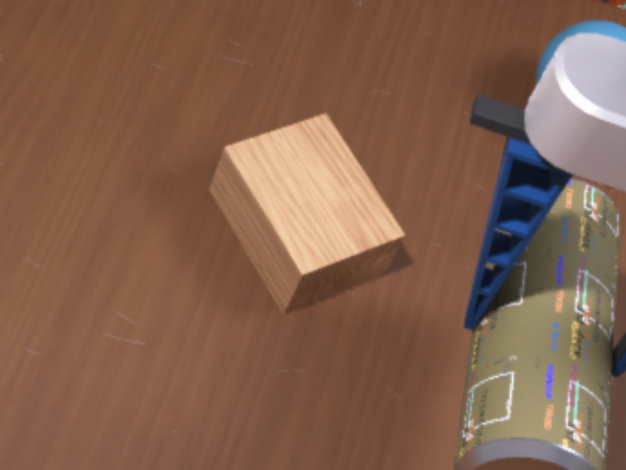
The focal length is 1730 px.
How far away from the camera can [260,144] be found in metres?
0.730

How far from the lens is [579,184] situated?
670 mm

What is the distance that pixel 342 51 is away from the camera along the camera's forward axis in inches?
31.99

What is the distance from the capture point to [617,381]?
0.750 m

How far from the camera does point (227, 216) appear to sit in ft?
2.439

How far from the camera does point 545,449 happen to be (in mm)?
588

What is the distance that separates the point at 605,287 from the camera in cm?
64.7

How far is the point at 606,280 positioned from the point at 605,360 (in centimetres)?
3.6

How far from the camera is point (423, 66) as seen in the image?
82.0cm

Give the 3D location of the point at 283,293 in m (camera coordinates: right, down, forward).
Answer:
(-0.012, 0.024, 0.720)

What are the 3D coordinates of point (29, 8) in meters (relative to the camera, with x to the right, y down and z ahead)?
(-0.127, -0.102, 0.780)

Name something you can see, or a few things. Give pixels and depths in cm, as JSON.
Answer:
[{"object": "block", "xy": [305, 213], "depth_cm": 71.7}, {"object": "can", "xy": [545, 374], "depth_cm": 60.7}]

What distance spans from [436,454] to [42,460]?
0.158 m
